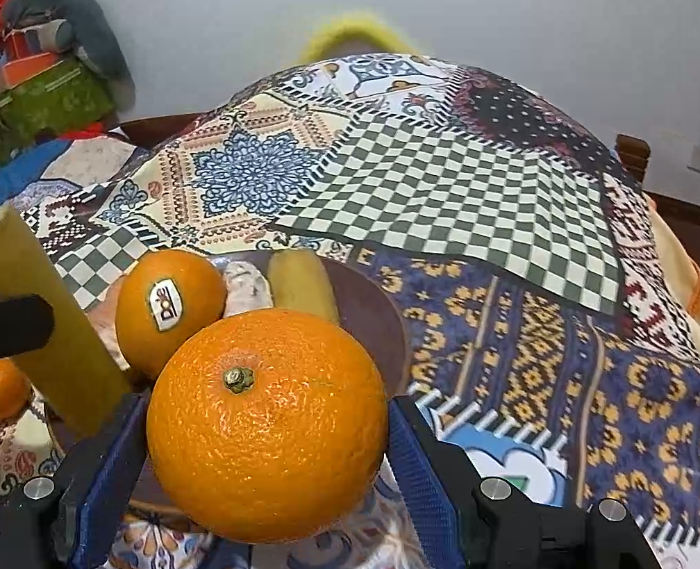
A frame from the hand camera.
* **3D distance between the plate seen at (380, 316) and the big pebbly orange seen at (266, 425) (cm):** 14.7
* **farther from viewpoint the spot at pixel (458, 245) vs the big pebbly orange seen at (266, 425):** spot at pixel (458, 245)
* **which farther the plate seen at (380, 316) vs the spot at pixel (143, 74):** spot at pixel (143, 74)
* **depth reading for the spot at pixel (302, 344) (cm):** 10.3
* **front-most of the spot at pixel (12, 23), the spot at pixel (593, 276):** spot at pixel (593, 276)
* **true distance the spot at pixel (458, 245) to the spot at pixel (180, 48) (cm):** 144.5
